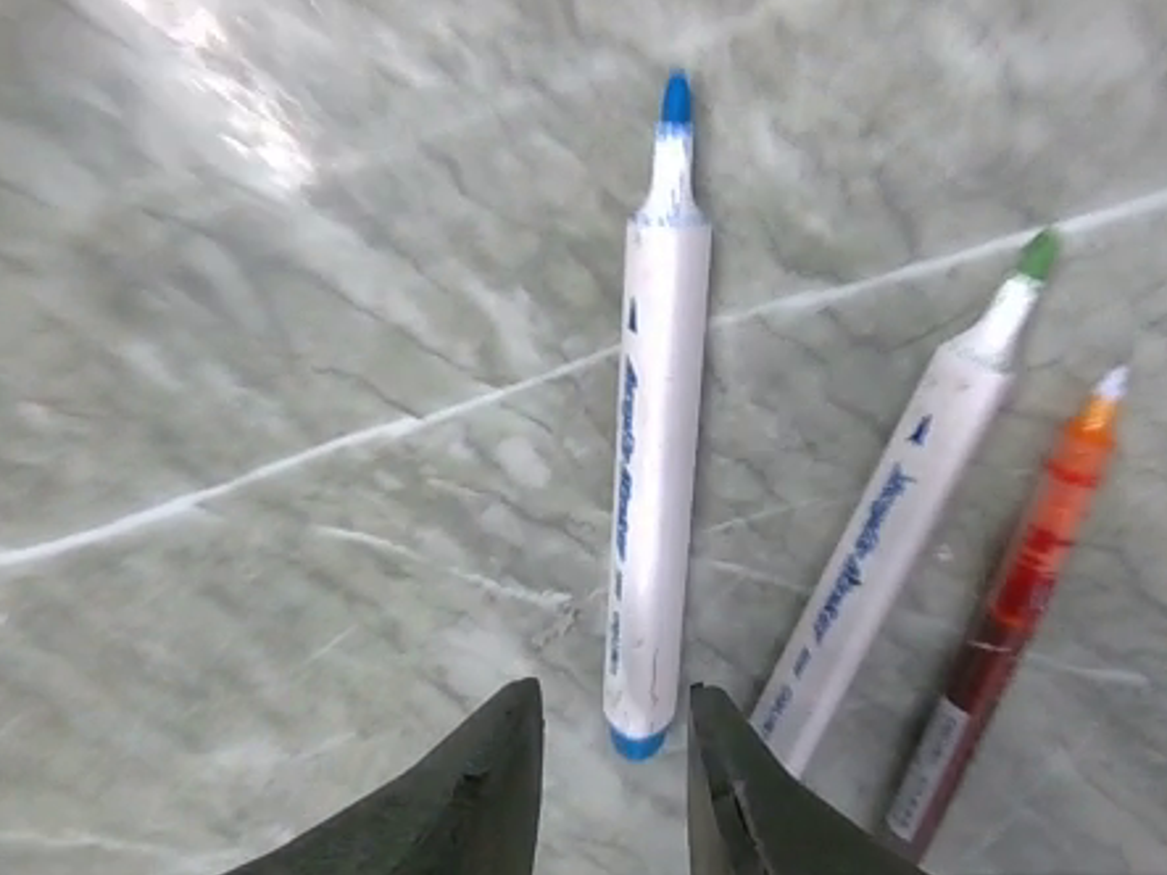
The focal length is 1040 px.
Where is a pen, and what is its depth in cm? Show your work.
Pixel: (665, 296)
Edges: (639, 760), (678, 71)
Span in pixels = √((678 - 639)² + (760 - 71)²) = 690 px
True span ≈ 11.1 cm
Distance from the camera = focal length × true span / span in pixels = 1040 × 11.1 / 690 = 16.7 cm
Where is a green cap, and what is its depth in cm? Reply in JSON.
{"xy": [1039, 254], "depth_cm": 15.2}
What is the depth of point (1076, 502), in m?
0.165
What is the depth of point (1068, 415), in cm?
16.7
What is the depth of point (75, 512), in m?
0.181
